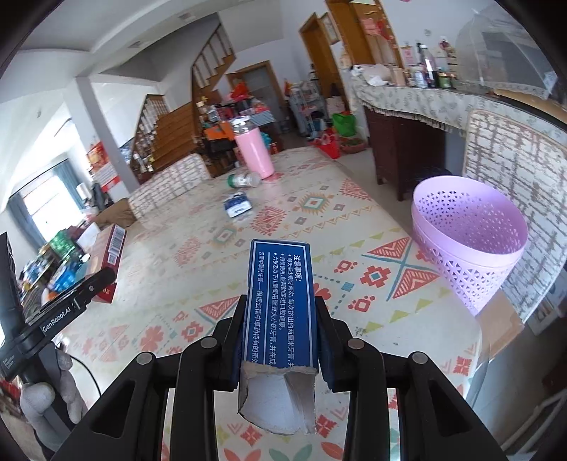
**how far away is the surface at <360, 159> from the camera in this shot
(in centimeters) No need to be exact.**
I'd say 234 cm.

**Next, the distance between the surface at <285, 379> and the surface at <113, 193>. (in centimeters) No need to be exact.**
My estimate is 335 cm.

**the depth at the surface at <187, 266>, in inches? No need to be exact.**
About 15 in from the camera.

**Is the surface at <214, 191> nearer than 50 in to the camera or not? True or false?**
true

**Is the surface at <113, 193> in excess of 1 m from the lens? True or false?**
true

